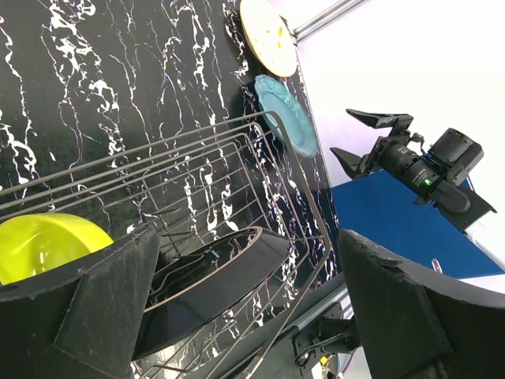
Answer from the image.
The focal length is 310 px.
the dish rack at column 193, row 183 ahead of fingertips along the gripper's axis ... 9.2 inches
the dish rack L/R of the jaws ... left
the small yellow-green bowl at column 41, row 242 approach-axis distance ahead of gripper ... 1.9 inches
